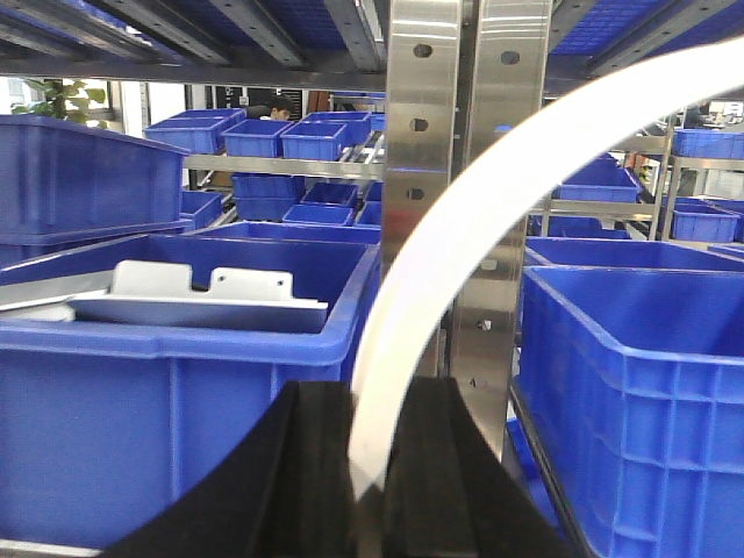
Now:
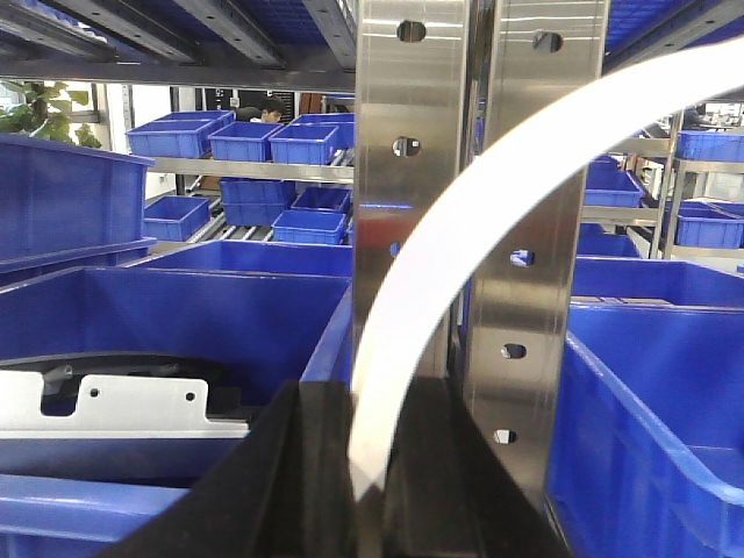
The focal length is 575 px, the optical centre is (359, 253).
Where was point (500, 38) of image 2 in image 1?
[485, 52]
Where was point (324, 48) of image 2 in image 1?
[344, 52]
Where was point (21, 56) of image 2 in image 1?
[77, 58]
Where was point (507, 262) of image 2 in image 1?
hidden
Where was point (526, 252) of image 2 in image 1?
hidden
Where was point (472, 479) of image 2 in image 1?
on the gripper
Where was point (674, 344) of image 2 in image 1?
[639, 301]
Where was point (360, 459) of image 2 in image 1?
moved
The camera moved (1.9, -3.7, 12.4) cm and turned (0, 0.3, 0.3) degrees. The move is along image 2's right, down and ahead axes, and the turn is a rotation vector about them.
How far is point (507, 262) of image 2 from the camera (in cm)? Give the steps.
Same point in image 1: hidden, so can't triangulate
Estimated depth: about 27.3 cm
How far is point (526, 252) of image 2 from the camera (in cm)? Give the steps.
Same point in image 1: hidden, so can't triangulate
Estimated depth: about 27.3 cm
